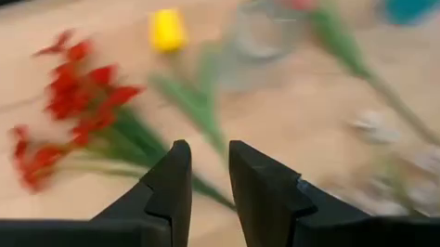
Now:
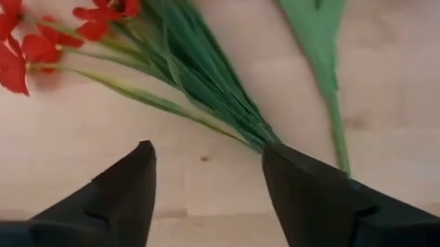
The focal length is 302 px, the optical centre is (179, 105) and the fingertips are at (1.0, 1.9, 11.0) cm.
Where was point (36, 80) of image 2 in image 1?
[39, 183]
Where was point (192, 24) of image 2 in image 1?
[138, 125]
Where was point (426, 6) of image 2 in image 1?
[252, 96]
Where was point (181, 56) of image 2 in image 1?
[140, 144]
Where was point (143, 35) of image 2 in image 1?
[112, 137]
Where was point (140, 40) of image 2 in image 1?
[109, 142]
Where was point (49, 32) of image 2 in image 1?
[49, 149]
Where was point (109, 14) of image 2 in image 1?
[91, 128]
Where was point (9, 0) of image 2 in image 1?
[21, 134]
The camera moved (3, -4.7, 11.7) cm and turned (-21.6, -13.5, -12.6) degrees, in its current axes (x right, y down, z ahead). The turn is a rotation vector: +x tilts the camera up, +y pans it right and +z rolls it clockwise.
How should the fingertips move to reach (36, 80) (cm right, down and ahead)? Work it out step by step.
Same point in image 1: (39, 183)
Lens distortion: small
Corrected for the turn = (39, 183) rotated by (21.6, 13.5, 12.6) degrees = (119, 44)
Parallax in x = 119 - 36 = 83 px
Pixels from centre = 119 - 179 = -60 px
Depth = (focal length * move right - pixels from centre * move ahead) / parallax = (302 * 3 - (-60) * 11.7) / 83 = (906 - (-702)) / 83 = 1608 / 83 = 19.4 cm
Right of the camera = (x - centre x) * depth / focal length = (36 - 179) * 19.4 / 302 = -9.2 cm
Down from the camera = (y - centre y) * depth / focal length = (80 - 105) * 19.4 / 302 = -1.6 cm
From the fingertips = (right, down, depth) - fingertips = (-9.2, -1.6, 19.4) - (1.0, 1.9, 11.0) = (-10.2, -3.5, 8.4) cm
Between the fingers? no
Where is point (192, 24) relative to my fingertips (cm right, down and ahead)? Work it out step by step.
Same point in image 1: (138, 125)
Lens distortion: small
Corrected for the turn = (138, 125) rotated by (21.6, 13.5, 12.6) degrees = (219, 7)
Parallax in x = 219 - 192 = 27 px
Pixels from centre = 219 - 179 = 40 px
Depth = (focal length * move right - pixels from centre * move ahead) / parallax = (302 * 3 - 40 * 11.7) / 27 = (906 - 468) / 27 = 438 / 27 = 16.2 cm
Right of the camera = (x - centre x) * depth / focal length = (192 - 179) * 16.2 / 302 = 0.7 cm
Down from the camera = (y - centre y) * depth / focal length = (24 - 105) * 16.2 / 302 = -4.3 cm
From the fingertips = (right, down, depth) - fingertips = (0.7, -4.3, 16.2) - (1.0, 1.9, 11.0) = (-0.3, -6.2, 5.2) cm
Between the fingers? no
